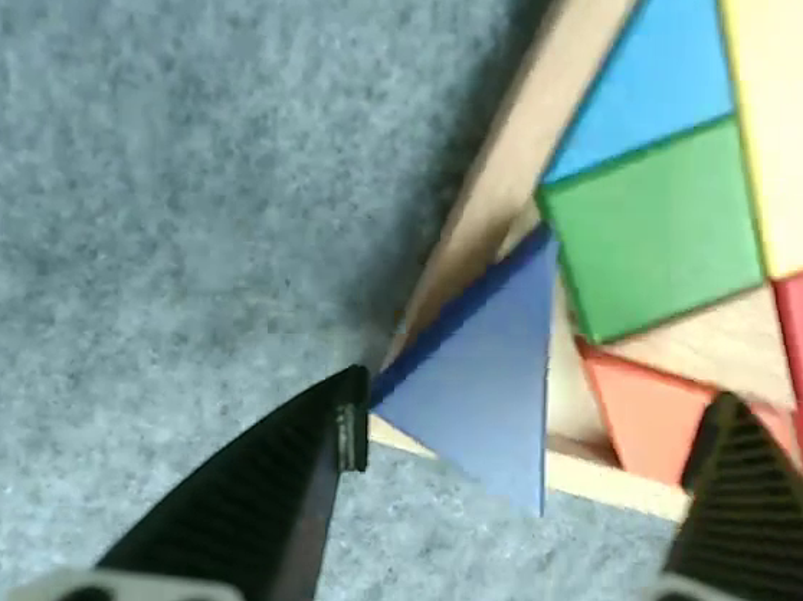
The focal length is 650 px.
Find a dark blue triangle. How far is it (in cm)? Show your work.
Position in the image: (488, 373)
Opposite edges: (393, 361), (546, 369)
Size in the image = √((546 - 393)² + (369 - 361)²) = 153 px
Physical size ≈ 2.9 cm
Depth = focal length × physical size / size in the image = 650 × 2.9 / 153 = 12.3 cm
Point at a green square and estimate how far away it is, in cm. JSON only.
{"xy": [654, 229], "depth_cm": 11.9}
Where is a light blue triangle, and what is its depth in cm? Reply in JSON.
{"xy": [654, 62], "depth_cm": 10.7}
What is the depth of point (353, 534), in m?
0.157
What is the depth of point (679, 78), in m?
0.109
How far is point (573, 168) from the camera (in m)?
0.115
